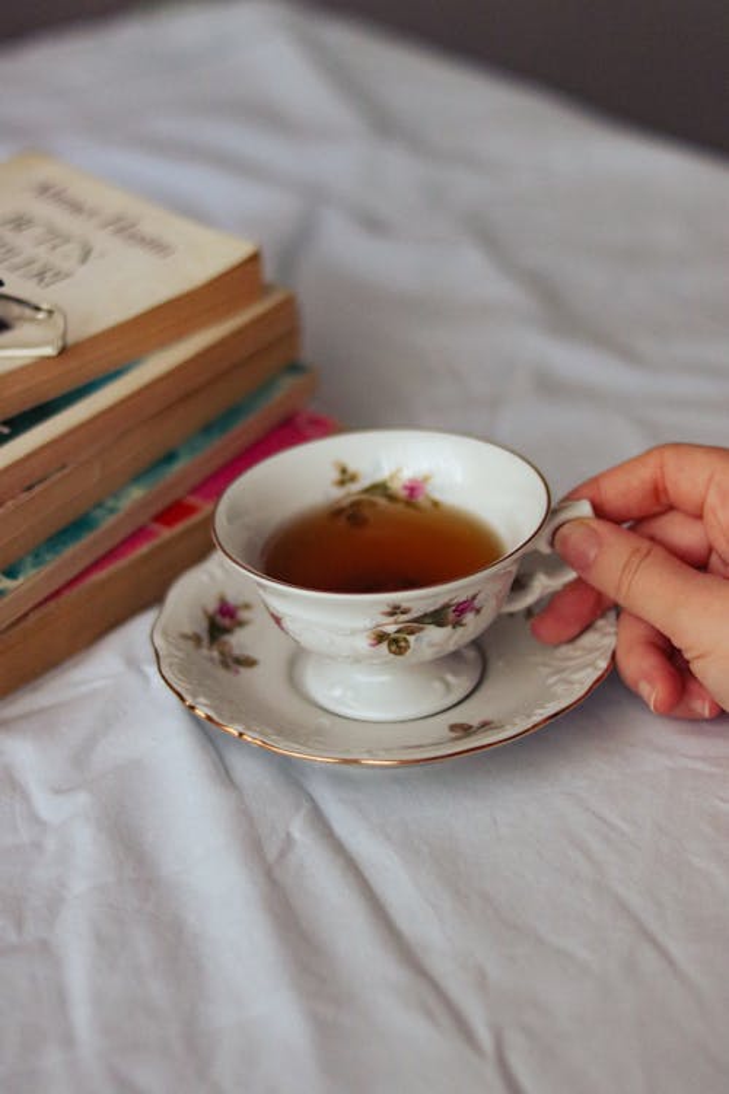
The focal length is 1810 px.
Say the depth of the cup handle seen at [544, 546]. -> 55.2 cm
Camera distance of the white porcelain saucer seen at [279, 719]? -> 53.6 cm
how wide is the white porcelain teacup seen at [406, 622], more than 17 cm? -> no
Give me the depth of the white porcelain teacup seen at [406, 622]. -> 51.5 cm
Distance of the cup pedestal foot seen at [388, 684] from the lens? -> 54.2 cm
